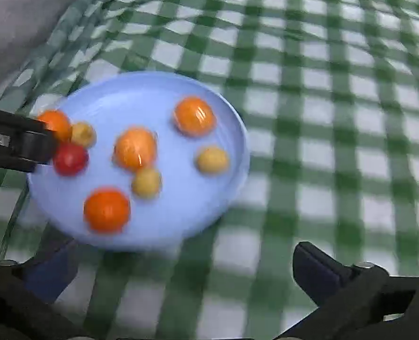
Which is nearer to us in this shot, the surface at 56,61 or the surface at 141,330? The surface at 141,330 is closer to the camera.
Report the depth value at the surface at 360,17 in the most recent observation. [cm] I'd say 47.3 cm.
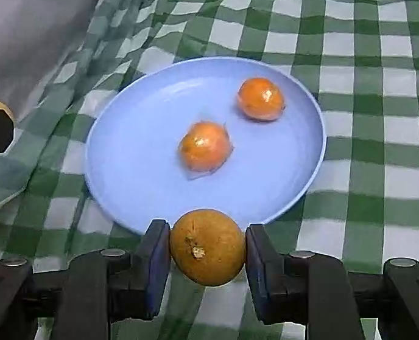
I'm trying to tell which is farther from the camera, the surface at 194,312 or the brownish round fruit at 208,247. The surface at 194,312 is more distant.
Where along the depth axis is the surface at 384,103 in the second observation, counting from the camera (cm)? I'd estimate 38.5 cm.
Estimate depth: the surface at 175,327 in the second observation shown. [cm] About 29.5 cm from the camera.
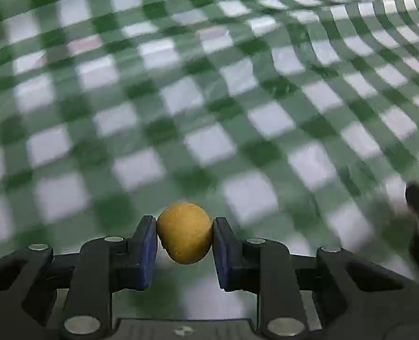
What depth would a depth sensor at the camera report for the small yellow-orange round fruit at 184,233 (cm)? It's roughly 12.9 cm from the lens.
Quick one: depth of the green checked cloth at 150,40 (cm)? Estimated at 32.5 cm.
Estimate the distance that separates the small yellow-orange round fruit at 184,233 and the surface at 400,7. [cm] They're about 51.7 cm apart.
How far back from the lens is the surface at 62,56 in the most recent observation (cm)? The depth is 31.4 cm.
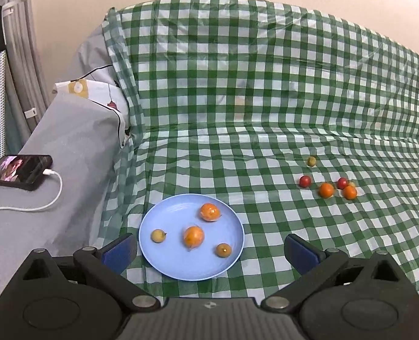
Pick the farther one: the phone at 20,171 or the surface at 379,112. the surface at 379,112
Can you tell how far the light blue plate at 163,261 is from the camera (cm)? It's 38.2 cm away.
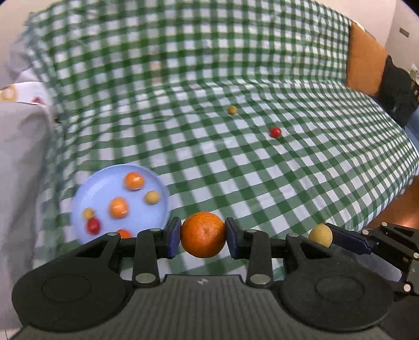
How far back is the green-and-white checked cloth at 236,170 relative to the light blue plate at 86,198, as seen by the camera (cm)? The gap is 8.6 cm.
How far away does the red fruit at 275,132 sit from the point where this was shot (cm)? The camera is 50.6 cm from the red fruit at 275,132.
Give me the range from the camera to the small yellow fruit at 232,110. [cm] 54.4 cm.
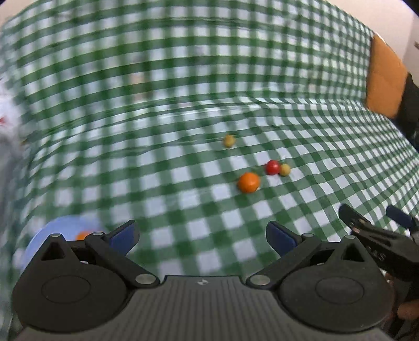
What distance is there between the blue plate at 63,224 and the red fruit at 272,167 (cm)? Just about 41.7 cm.
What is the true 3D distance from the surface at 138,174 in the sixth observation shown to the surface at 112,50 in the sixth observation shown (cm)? Roughly 32.6 cm in a straight line.
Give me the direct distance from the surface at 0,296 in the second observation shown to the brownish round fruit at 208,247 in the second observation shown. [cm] Straight line: 5.7 cm.
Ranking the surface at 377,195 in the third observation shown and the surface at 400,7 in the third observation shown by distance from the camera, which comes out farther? Looks like the surface at 400,7 in the third observation shown.
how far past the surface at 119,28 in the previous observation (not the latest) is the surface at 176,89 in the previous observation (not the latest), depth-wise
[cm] Depth difference is 17.8 cm.
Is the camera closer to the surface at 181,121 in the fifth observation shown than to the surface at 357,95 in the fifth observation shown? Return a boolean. true
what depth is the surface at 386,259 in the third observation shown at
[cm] The camera is 22.4 cm from the surface at 386,259 in the third observation shown.
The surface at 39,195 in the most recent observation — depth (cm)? Maybe 29.3 cm.
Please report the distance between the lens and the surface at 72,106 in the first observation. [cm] Looks like 33.8 cm.
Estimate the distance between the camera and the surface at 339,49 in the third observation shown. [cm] Depth: 36.5 cm.
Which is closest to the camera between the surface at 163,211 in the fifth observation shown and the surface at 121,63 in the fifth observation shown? The surface at 163,211 in the fifth observation shown, by the look of it.
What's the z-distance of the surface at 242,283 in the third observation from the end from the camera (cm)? Around 35.6 cm.
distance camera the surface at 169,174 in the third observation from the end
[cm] Around 54.6 cm.
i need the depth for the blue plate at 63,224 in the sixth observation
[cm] Approximately 26.5 cm.
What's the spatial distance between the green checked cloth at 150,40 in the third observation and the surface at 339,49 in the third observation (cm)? Estimated: 21.4 cm.
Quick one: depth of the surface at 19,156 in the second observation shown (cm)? Close to 38.2 cm.
